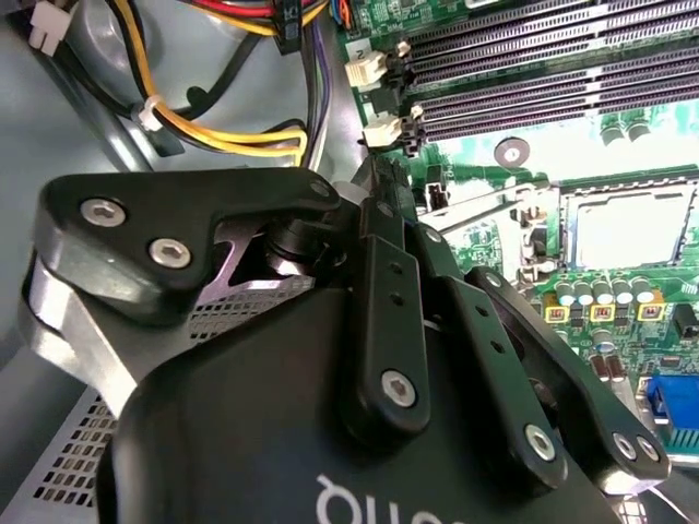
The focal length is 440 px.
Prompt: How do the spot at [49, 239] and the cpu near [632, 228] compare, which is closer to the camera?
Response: spot at [49, 239]

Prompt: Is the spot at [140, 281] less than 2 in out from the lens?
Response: nope

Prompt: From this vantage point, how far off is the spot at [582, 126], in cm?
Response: 14.0

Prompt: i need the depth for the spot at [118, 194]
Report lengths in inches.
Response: 3.1

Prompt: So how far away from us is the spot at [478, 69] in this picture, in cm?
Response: 12.9

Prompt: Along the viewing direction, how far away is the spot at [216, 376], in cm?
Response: 6.3

